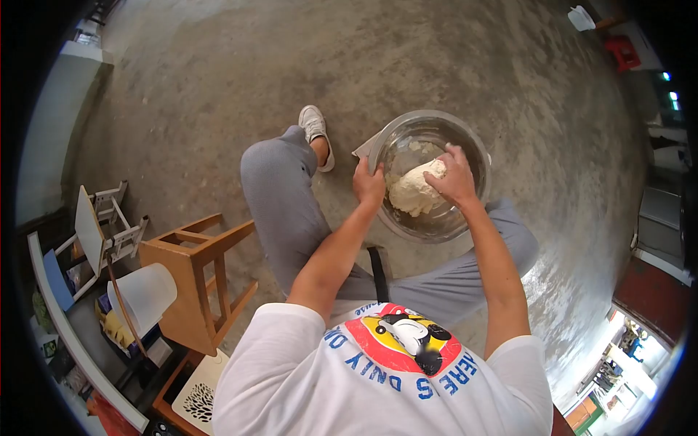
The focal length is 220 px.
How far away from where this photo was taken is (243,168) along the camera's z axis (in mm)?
332

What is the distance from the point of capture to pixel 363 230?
43.9cm

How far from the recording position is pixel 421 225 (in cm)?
60.1

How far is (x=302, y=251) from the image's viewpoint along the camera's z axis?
1.287ft

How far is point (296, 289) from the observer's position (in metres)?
0.32

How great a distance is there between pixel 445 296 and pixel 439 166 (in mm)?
284

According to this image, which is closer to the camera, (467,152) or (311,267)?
(311,267)

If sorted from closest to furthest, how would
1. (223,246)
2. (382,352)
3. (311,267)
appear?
(382,352) < (311,267) < (223,246)

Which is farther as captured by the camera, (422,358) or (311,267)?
(311,267)

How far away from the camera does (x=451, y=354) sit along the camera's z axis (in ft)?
0.69

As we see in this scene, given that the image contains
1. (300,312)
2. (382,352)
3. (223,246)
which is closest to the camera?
(382,352)

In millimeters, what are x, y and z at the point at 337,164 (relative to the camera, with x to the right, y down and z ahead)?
(-68, -203, 780)

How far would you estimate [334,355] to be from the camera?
20.5cm

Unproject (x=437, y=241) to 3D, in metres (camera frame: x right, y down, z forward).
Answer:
(0.209, 0.051, 0.550)

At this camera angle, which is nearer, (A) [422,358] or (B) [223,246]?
(A) [422,358]

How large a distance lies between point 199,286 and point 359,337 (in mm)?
418

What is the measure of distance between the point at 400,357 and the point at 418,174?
15.66 inches

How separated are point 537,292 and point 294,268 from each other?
142.1 centimetres

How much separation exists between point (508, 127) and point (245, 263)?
1297mm

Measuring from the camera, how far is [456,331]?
93.5cm

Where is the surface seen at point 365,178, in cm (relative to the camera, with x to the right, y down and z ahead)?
(1.9, -9.4, 48.0)

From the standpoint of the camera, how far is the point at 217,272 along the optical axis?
1.740 feet

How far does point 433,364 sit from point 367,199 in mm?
342
